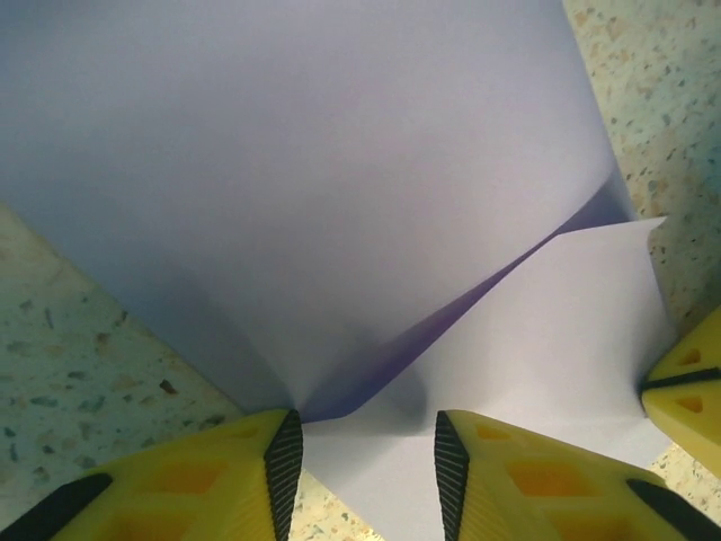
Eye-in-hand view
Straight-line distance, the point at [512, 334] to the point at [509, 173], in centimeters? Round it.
4 cm.
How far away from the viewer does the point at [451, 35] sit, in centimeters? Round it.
8 cm.
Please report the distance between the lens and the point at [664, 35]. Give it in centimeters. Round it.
10 cm.
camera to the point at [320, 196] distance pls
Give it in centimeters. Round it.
8 cm.
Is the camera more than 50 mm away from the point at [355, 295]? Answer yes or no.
Yes.
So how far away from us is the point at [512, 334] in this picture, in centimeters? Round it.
11 cm.
